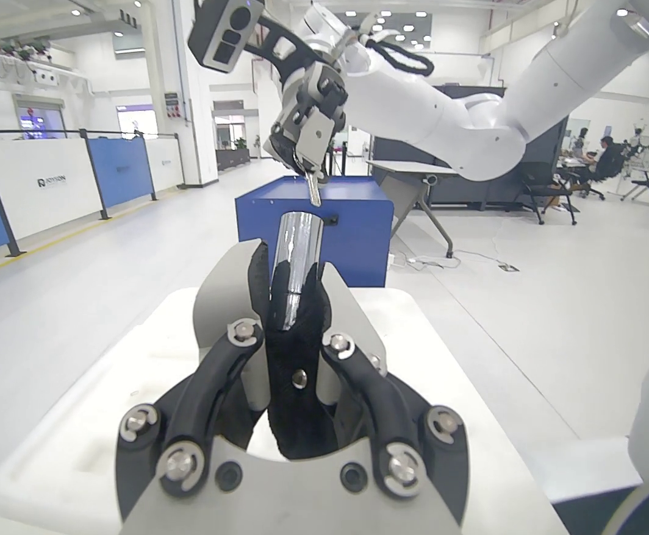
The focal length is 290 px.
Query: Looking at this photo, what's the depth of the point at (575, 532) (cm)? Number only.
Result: 53.4
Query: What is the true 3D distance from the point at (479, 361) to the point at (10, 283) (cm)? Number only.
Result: 330.3
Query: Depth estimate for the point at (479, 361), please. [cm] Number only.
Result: 148.1
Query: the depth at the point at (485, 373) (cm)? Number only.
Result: 139.9
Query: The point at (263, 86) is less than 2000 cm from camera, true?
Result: yes
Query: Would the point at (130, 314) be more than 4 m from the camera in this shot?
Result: no
